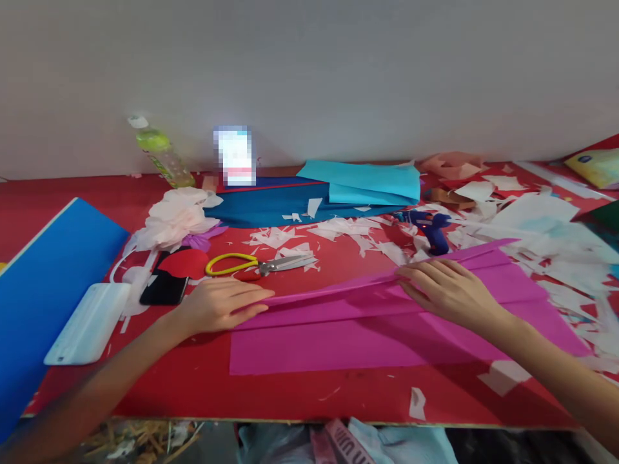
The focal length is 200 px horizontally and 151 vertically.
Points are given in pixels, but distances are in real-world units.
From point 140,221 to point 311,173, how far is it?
0.463 metres

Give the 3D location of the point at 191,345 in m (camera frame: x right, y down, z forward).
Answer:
(-0.181, 0.232, 0.283)

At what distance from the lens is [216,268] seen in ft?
1.197

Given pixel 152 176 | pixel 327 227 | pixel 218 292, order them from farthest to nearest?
pixel 152 176 > pixel 327 227 > pixel 218 292

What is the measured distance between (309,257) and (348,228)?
0.399ft

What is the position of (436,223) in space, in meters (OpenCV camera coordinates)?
(0.217, -0.019, 0.392)

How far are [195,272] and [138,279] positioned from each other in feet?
0.343

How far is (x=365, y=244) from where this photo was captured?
1.418 ft

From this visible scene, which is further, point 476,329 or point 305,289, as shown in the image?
point 305,289

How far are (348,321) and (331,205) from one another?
0.309m

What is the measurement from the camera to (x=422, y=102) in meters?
0.556

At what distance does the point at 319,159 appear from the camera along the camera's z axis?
0.544 metres

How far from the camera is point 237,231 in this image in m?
0.425

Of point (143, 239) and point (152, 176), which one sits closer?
point (143, 239)

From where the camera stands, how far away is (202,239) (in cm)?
40.0

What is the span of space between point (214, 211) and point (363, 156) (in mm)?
423

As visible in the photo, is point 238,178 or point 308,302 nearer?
point 308,302

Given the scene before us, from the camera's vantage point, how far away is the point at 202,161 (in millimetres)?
515

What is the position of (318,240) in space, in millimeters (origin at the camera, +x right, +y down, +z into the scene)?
(17, 24, 429)

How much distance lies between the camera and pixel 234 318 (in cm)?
23.1

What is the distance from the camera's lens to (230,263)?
372 mm

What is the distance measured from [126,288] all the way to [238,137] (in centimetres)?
44.4

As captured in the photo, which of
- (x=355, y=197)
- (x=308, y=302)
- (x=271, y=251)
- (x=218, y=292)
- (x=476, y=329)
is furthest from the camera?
(x=355, y=197)
